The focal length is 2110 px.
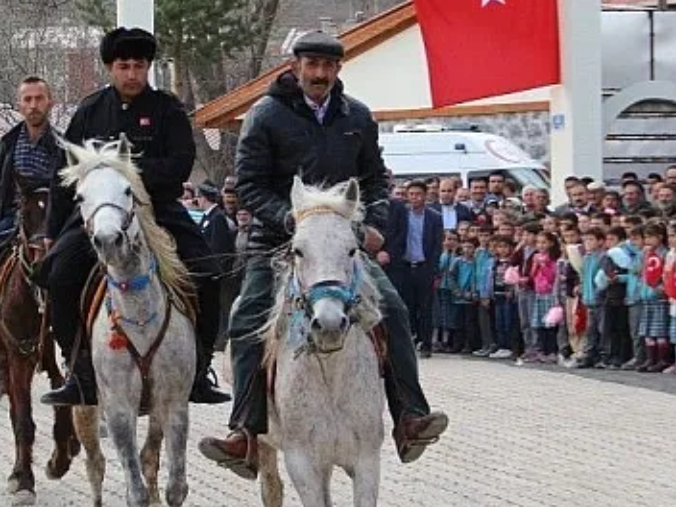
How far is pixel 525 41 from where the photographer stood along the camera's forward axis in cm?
2995

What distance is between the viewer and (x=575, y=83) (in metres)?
29.8

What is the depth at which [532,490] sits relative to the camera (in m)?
13.8

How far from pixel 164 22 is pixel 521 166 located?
19382 mm

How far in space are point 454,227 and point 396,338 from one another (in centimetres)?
1809

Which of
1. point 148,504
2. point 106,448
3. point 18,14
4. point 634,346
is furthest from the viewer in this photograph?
point 18,14

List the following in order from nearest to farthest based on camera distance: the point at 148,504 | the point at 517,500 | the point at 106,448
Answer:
1. the point at 148,504
2. the point at 517,500
3. the point at 106,448

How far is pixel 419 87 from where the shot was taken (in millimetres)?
40751

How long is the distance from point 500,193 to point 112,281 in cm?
1863

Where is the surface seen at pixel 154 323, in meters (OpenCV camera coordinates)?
(-0.94, 0.36, 10.83)

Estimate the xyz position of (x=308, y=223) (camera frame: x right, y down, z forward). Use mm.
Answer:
(-125, -125, 8890)

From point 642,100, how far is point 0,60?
3625cm

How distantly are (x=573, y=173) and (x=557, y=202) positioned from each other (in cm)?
94

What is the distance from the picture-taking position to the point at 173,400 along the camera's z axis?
432 inches

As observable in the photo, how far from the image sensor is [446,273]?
27.0 meters

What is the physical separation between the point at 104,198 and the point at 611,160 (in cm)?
2394

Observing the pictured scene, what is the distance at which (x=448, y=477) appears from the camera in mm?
14531

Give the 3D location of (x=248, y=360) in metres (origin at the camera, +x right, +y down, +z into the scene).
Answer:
(-0.42, 0.50, 9.84)

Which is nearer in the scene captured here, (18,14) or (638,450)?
(638,450)

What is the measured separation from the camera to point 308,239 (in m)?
8.78

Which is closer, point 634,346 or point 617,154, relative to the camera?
point 634,346

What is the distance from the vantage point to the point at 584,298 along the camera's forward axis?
2403 centimetres

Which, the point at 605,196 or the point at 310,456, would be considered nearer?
the point at 310,456
